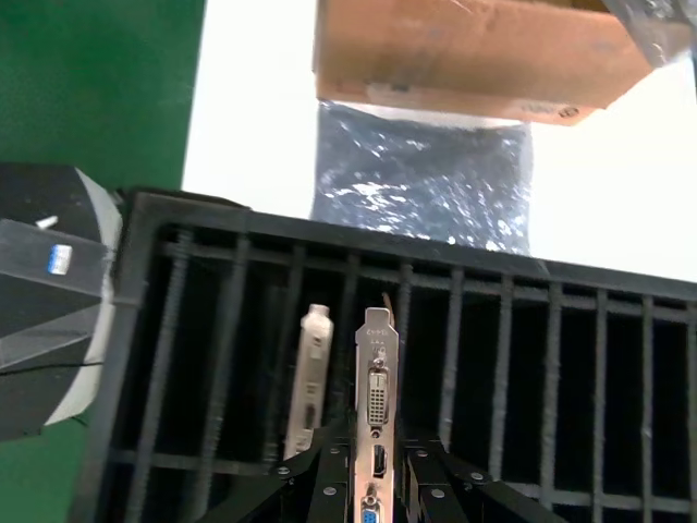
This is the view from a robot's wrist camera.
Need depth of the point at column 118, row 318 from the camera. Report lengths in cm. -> Estimated at 26.0 cm.
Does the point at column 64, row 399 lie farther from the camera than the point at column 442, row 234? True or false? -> true
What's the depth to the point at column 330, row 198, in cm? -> 43.2 cm.
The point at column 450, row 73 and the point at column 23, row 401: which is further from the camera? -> The point at column 23, row 401 is more distant.
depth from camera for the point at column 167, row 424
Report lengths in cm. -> It's roughly 27.7 cm from the lens.
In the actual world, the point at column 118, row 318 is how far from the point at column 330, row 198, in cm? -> Around 23.3 cm.
